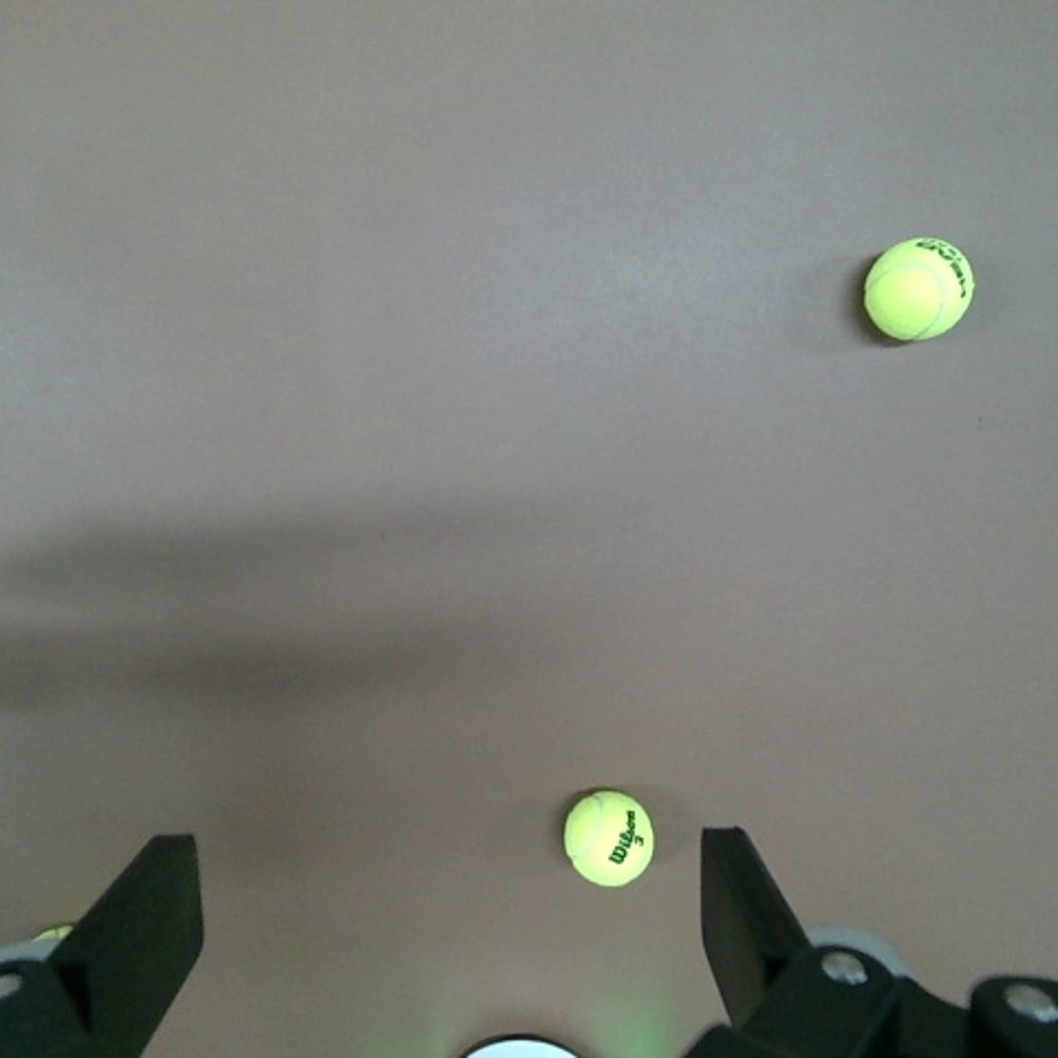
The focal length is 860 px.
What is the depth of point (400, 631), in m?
0.669
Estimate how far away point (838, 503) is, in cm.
63.8
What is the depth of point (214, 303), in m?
0.626
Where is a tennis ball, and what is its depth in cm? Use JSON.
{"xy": [922, 276], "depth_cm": 55.8}
